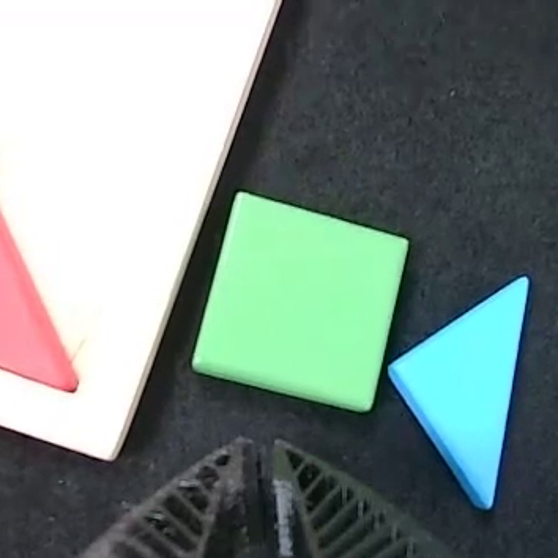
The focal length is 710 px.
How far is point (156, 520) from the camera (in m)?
0.110
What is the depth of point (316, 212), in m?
0.155
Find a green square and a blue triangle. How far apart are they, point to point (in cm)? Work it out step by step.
Green square: pixel (305, 284), depth ≈ 14.4 cm
Blue triangle: pixel (453, 379), depth ≈ 14.8 cm
Gap across the image ≈ 3.6 cm
Depth gap = 14.8 − 14.4 = 0.4 cm
Distance = √(gap across the image² + depth gap²) = √(3.6² + 0.4²) = 3.6 cm
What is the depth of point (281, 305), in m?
0.143
